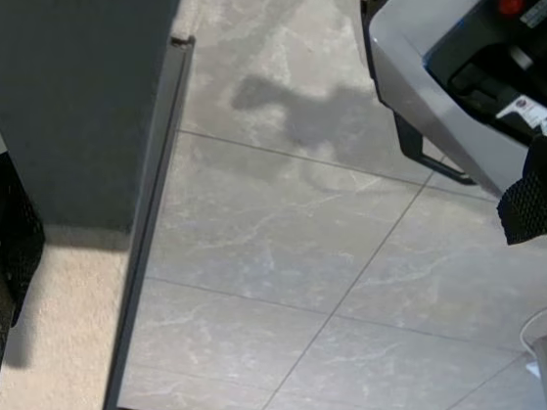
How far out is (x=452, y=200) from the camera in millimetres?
1344

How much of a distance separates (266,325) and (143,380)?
620mm

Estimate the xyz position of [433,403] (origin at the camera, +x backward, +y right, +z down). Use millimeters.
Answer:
(-2140, 518, 646)

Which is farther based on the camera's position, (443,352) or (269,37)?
(443,352)

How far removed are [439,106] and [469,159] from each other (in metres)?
0.116

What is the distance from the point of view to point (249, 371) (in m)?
2.050

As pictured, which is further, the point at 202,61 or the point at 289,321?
the point at 289,321

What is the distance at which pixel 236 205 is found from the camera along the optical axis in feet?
4.579

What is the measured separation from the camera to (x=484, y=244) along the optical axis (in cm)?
146.4

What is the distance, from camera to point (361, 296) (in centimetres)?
165.2

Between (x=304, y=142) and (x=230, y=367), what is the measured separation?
104.7cm

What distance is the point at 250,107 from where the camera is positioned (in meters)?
1.165

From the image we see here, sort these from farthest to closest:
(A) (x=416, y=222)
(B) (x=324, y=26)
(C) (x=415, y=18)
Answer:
(A) (x=416, y=222) > (B) (x=324, y=26) > (C) (x=415, y=18)

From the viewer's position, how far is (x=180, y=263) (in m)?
1.592

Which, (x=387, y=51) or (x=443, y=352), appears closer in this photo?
(x=387, y=51)

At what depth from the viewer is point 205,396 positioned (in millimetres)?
2237

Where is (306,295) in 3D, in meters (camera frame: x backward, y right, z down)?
(-1.667, 0.084, 0.231)

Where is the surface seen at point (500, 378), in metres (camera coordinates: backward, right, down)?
(-1.967, 0.676, 0.516)

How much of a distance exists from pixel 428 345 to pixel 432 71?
1205mm

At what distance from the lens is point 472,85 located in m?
0.851

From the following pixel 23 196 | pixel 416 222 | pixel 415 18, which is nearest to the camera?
pixel 23 196

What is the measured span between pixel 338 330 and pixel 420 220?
1.728ft

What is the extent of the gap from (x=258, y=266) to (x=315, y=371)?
1.954 ft
